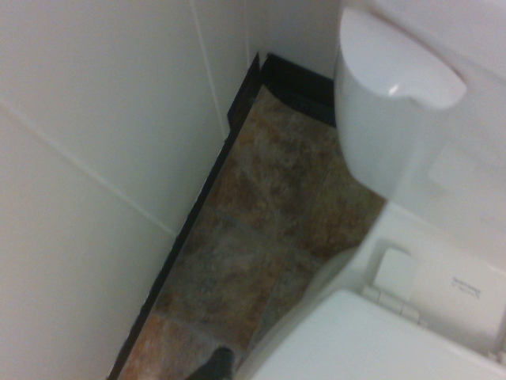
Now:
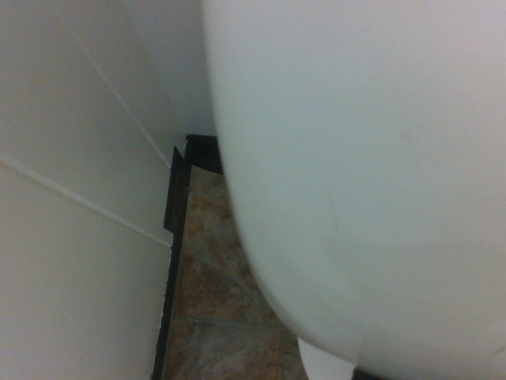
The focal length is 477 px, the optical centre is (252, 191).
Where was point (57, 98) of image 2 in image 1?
out of view
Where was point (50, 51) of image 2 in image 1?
out of view
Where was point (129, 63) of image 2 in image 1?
out of view
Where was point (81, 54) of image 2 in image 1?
out of view
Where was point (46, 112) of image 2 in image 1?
out of view
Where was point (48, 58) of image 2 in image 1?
out of view
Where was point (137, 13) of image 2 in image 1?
out of view
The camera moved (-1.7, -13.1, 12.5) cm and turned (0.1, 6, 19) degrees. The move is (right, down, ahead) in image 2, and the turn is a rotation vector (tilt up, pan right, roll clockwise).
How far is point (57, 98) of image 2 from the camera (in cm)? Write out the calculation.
Same point in image 1: out of view, so can't triangulate
Depth by eye ≈ 38.0 cm
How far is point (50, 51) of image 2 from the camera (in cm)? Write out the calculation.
Same point in image 1: out of view, so can't triangulate
Depth by eye ≈ 36.5 cm
